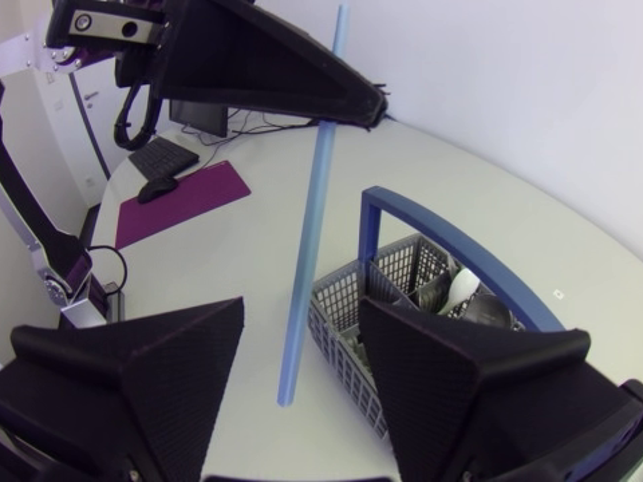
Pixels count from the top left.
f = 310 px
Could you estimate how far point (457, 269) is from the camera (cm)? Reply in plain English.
From the lens, point (457, 269) is about 28.7 cm away.
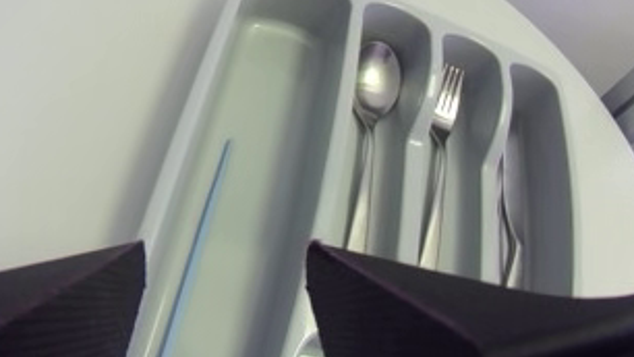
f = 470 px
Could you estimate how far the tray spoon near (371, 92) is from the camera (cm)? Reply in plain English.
From the lens, the tray spoon near (371, 92) is about 34.3 cm away.
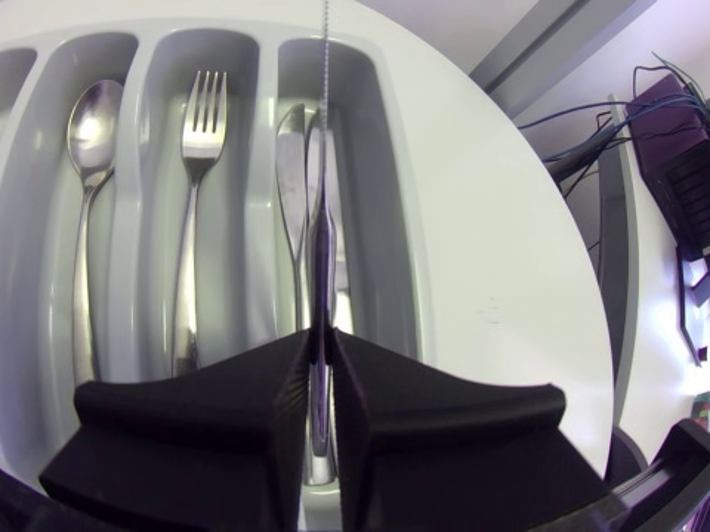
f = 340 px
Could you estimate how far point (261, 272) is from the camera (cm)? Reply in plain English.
From the lens, point (261, 272) is about 14.7 cm away.
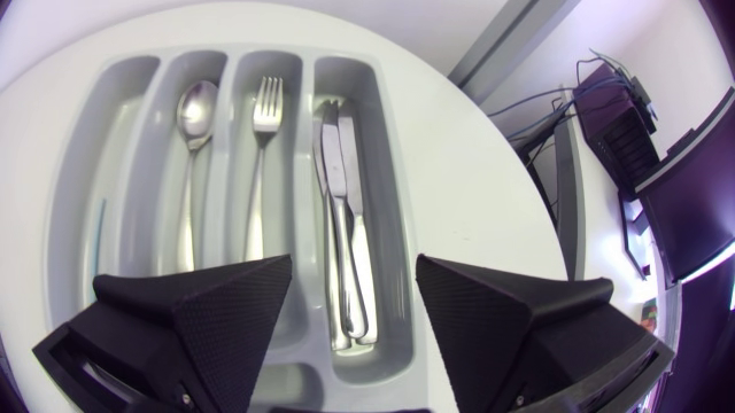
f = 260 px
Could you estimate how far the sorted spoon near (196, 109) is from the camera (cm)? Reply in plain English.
From the lens, the sorted spoon near (196, 109) is about 18.9 cm away.
